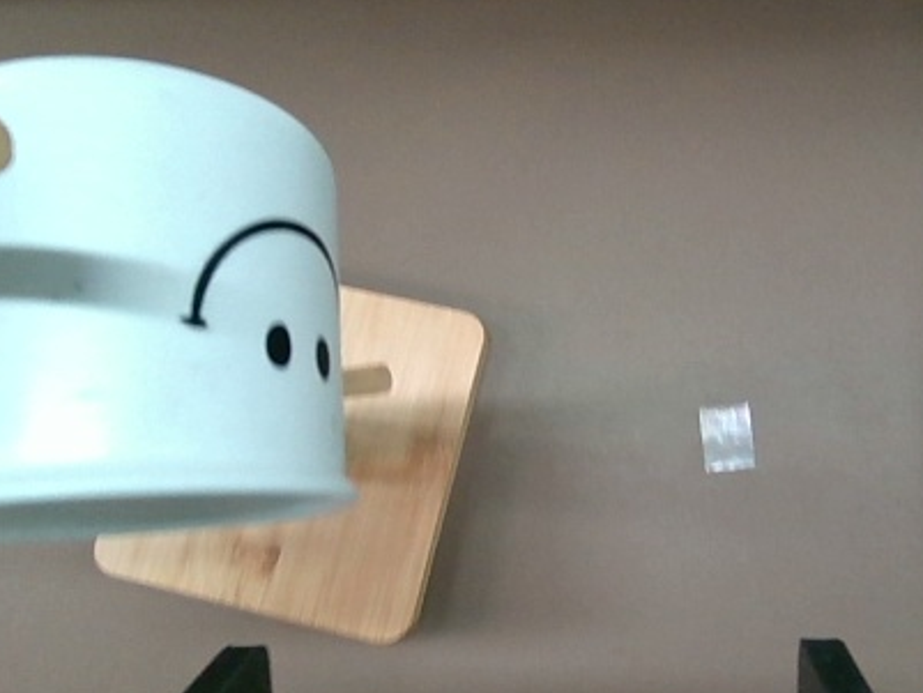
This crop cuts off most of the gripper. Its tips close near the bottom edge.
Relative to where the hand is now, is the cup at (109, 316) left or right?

left

